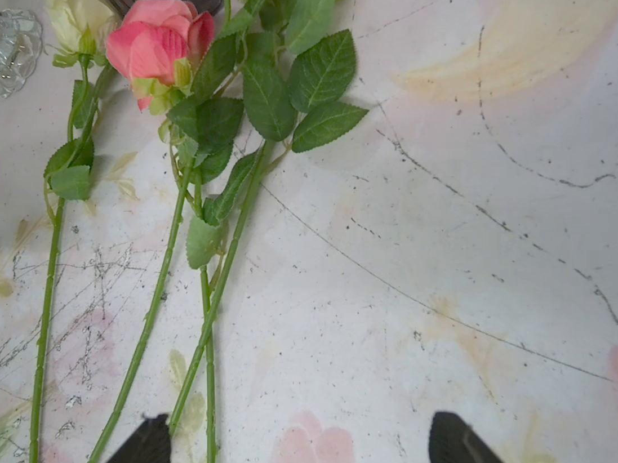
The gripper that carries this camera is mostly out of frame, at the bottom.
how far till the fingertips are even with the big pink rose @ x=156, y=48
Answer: ~0.215 meters
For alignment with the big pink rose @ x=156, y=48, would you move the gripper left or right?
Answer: left
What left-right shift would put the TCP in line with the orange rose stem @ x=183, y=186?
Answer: left: 0.081 meters
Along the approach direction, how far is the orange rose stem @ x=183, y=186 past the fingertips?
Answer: ~0.183 meters
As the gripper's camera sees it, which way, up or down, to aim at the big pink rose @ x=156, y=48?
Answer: up
